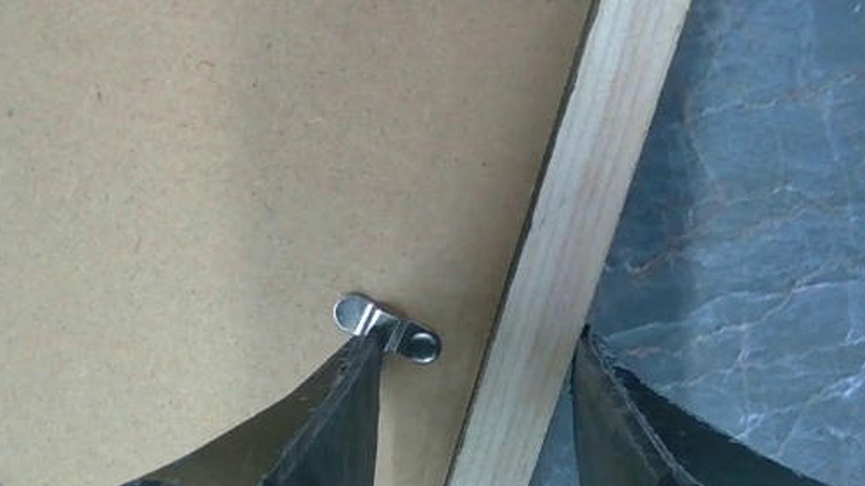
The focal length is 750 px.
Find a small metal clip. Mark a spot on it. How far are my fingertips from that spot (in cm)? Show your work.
Where the fingertips would meet: at (476, 350), depth ~ 15.0 cm
Small metal clip: at (362, 315), depth ~ 15.6 cm
Ahead = object depth - fingertip depth = 15.6 - 15.0 = 0.6 cm
Right of the fingertips ~ -2.4 cm
Down from the fingertips ~ -0.6 cm
Straight-line distance = sqrt(ahead**2 + right**2 + down**2) = sqrt(0.6**2 + (-2.4)**2 + (-0.6)**2) = 2.5 cm
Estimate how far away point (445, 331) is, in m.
0.158
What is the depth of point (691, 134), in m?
0.150
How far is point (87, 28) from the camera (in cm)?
14.9
